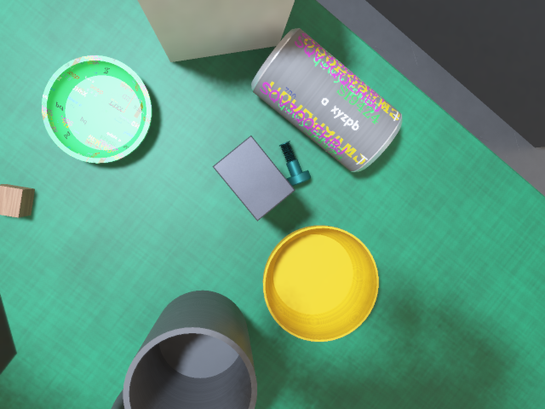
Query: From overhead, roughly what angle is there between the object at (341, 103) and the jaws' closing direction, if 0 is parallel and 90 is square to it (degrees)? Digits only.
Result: 38
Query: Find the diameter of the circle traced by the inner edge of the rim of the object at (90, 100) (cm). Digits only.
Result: 8.3
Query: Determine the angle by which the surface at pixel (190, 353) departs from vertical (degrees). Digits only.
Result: 90
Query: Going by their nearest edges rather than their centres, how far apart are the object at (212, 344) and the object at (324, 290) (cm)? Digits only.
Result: 2.5
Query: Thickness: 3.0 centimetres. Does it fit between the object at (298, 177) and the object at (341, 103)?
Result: no
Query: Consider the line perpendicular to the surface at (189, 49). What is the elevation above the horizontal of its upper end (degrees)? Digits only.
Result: 0
